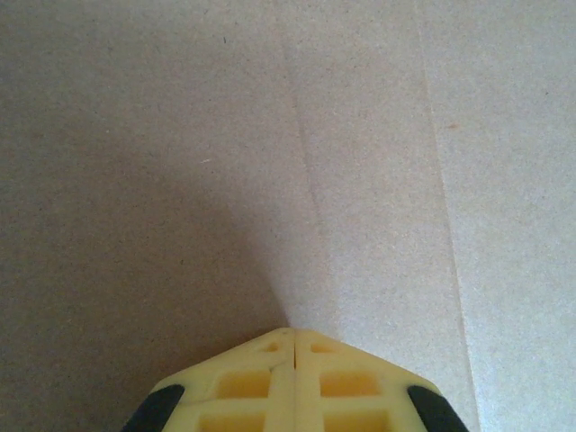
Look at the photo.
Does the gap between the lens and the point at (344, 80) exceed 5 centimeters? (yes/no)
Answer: yes
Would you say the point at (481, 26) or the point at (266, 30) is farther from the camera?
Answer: the point at (481, 26)
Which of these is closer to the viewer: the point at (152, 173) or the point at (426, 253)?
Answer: the point at (152, 173)
